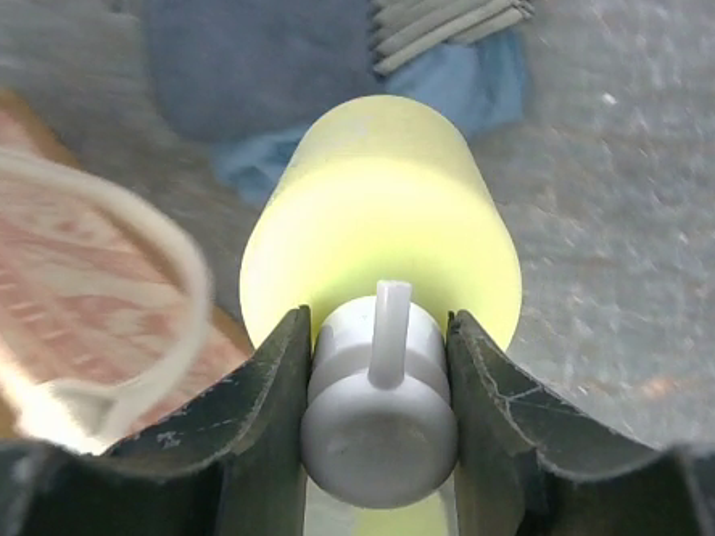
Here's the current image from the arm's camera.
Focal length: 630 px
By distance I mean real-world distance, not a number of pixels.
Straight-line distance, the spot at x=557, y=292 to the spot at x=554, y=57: 15.9 cm.
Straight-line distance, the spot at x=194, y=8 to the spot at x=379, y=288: 32.4 cm.
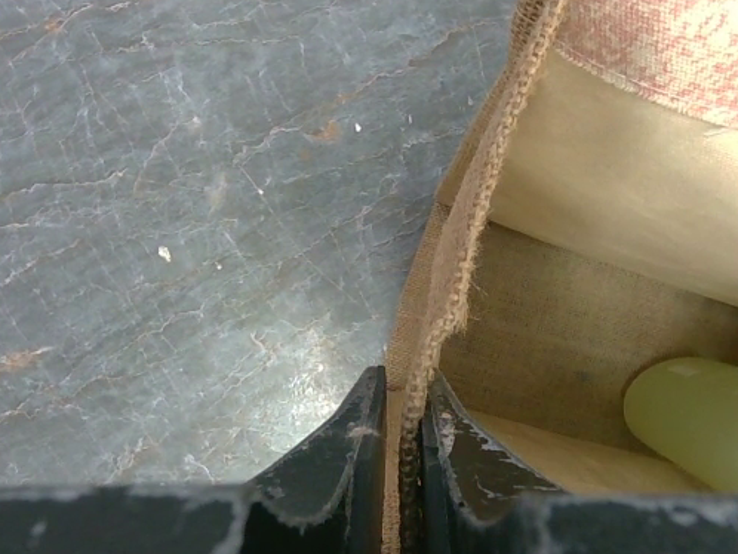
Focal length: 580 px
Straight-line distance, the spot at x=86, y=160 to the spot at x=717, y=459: 39.4 cm.
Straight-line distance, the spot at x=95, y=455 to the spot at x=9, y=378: 7.2 cm.
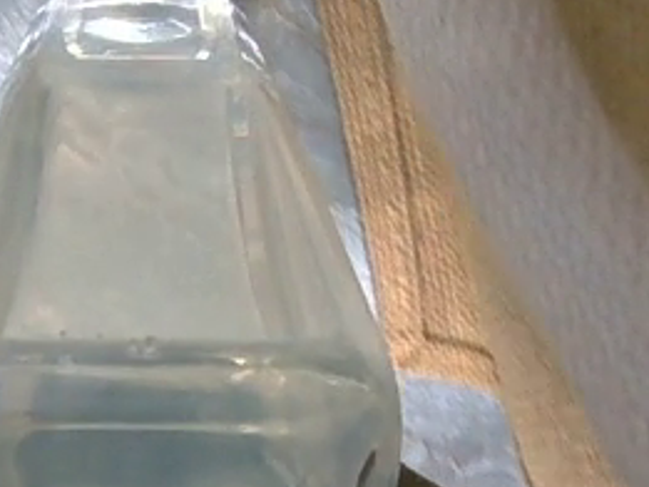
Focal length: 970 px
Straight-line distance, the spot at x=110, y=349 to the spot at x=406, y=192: 17.3 cm.
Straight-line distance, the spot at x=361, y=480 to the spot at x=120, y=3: 14.0 cm.
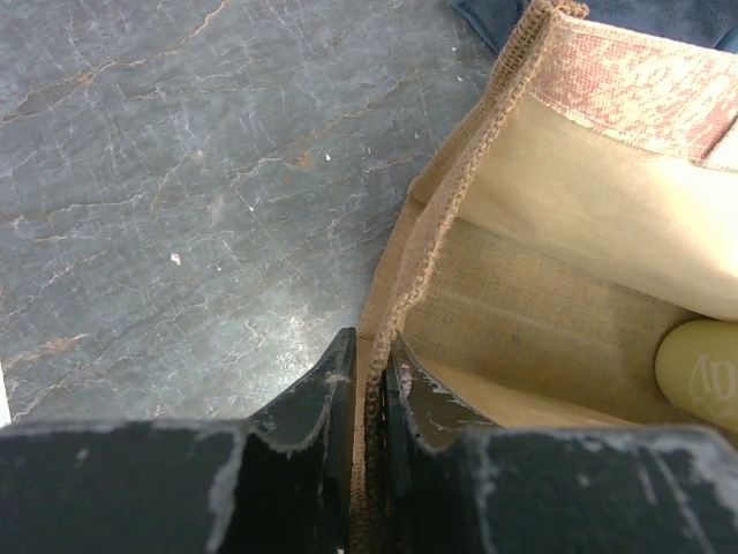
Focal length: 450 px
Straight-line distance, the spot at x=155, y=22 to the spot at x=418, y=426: 39.9 cm.
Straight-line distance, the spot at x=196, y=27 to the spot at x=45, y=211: 18.7 cm.
